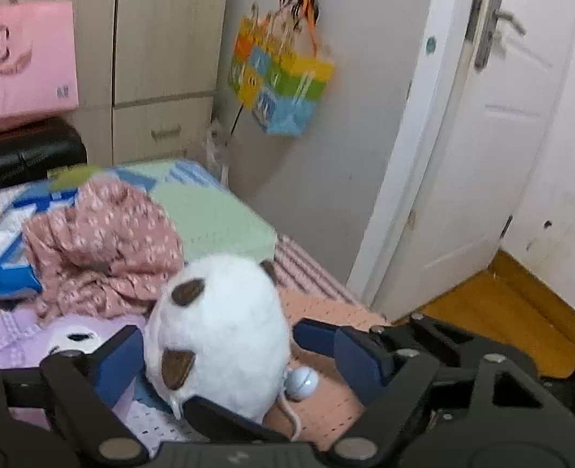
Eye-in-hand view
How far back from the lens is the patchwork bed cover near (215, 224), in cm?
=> 34.3 centimeters from the camera.
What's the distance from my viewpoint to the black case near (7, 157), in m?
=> Looks like 0.653 meters.
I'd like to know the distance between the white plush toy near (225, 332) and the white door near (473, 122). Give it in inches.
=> About 36.7 inches apart.
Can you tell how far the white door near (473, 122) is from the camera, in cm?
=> Roughly 89.4 centimeters from the viewpoint.
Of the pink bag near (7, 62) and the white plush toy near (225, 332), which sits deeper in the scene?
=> The pink bag is further away.
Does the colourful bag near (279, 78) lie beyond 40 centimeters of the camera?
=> Yes
